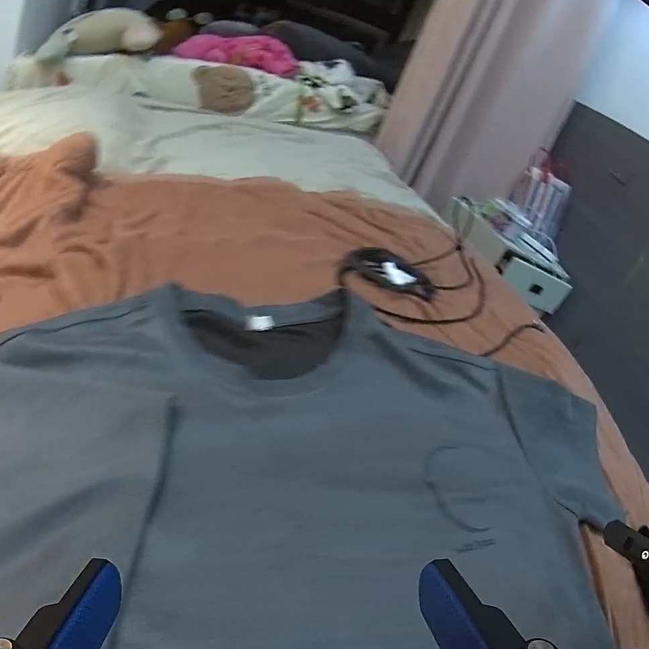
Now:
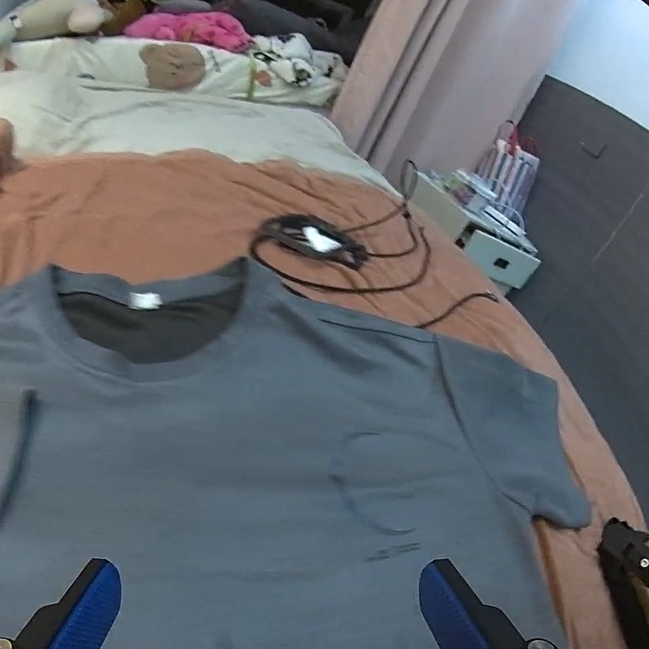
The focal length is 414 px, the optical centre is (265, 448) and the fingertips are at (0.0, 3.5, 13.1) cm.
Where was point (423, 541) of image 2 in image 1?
[497, 538]
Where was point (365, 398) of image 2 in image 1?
[446, 417]
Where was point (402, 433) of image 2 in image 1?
[475, 448]
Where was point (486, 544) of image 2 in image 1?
[543, 543]
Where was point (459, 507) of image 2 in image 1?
[522, 511]
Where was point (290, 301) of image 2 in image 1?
[384, 331]
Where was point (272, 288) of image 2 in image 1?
[369, 318]
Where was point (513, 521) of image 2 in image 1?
[564, 524]
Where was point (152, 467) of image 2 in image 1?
[285, 470]
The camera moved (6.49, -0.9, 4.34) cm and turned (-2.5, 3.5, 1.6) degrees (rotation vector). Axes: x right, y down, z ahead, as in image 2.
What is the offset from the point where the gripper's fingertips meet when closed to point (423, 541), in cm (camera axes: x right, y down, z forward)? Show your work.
Match in image 1: (497, 538)
Lens distortion: too large to triangulate
Depth ≈ 26.6 cm
Right of the camera ≈ 10.9 cm
Down from the camera ≈ 6.4 cm
From the fingertips = (right, down, depth) − fingertips = (10.9, 6.4, 26.6) − (0.0, 3.5, 13.1) = (10.9, 2.9, 13.5) cm
Between the fingers? no
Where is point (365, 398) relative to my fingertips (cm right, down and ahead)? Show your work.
Match in image 1: (446, 417)
Lens distortion: too large to triangulate
Depth ≈ 32.5 cm
Right of the camera ≈ 8.1 cm
Down from the camera ≈ -4.0 cm
From the fingertips = (right, down, depth) − fingertips = (8.1, -4.0, 32.5) − (0.0, 3.5, 13.1) = (8.1, -7.5, 19.4) cm
Between the fingers? no
